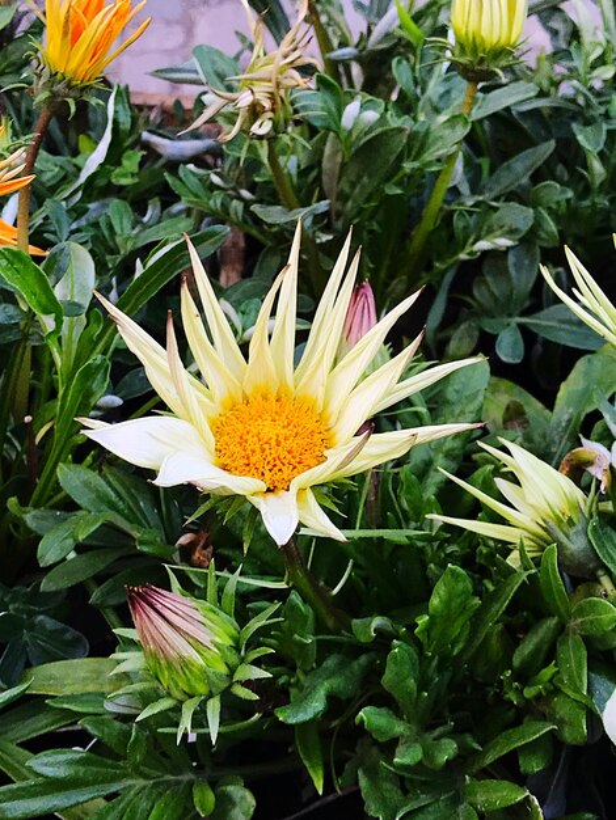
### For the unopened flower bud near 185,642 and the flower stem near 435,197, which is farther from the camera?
the flower stem

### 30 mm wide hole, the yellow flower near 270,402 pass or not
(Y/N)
N

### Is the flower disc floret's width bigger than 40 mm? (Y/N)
N

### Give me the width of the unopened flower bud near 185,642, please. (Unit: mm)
roughly 17 mm

